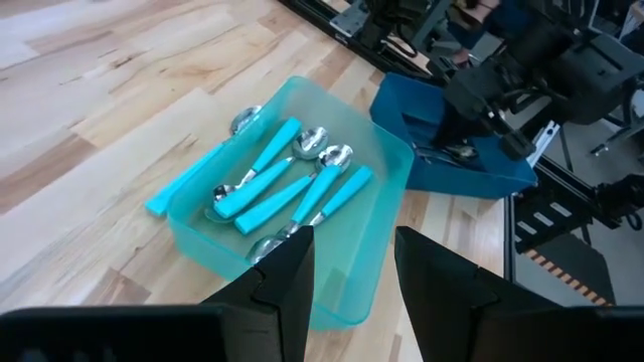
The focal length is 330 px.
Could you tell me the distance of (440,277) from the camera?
0.072 meters

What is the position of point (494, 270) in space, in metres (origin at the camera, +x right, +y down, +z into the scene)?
(0.239, 0.123, 0.458)

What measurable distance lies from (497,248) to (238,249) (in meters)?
0.386

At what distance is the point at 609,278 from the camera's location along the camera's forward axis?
2121 mm

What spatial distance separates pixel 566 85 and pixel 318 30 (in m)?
0.444

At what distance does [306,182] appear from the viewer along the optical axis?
39.0cm

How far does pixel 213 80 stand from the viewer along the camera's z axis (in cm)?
43.9

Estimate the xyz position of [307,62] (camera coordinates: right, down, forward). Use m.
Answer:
(-0.031, -0.208, 0.556)

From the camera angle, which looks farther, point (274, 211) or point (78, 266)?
point (274, 211)

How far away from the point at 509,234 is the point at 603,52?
0.292 metres

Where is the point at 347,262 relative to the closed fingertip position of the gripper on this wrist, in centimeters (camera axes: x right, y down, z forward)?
(1.5, 6.9, 25.4)

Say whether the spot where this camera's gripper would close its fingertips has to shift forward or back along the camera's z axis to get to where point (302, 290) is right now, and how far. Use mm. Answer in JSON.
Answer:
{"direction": "back", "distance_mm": 30}

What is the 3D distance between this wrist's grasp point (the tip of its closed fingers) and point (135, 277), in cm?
24.0

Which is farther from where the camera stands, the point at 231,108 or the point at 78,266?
the point at 231,108

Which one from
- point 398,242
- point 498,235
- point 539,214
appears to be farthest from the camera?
point 539,214

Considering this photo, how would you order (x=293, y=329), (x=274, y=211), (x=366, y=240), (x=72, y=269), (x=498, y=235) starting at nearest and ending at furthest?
1. (x=293, y=329)
2. (x=72, y=269)
3. (x=274, y=211)
4. (x=366, y=240)
5. (x=498, y=235)

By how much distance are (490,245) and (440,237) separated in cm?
9.5

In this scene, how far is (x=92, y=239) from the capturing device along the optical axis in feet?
0.893

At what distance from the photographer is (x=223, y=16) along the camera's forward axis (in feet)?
1.746

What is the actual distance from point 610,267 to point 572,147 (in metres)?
1.327

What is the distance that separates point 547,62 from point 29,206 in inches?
20.63

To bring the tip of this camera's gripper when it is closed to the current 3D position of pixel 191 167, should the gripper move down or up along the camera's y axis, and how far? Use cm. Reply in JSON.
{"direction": "up", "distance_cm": 3.7}

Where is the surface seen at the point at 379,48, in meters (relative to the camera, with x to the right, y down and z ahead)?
(0.109, -0.271, 0.651)

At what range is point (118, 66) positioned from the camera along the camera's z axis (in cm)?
38.6

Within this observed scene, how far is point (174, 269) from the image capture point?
0.286 m

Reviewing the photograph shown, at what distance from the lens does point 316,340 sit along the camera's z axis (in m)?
0.302

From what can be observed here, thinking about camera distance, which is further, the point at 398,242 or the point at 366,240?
the point at 366,240
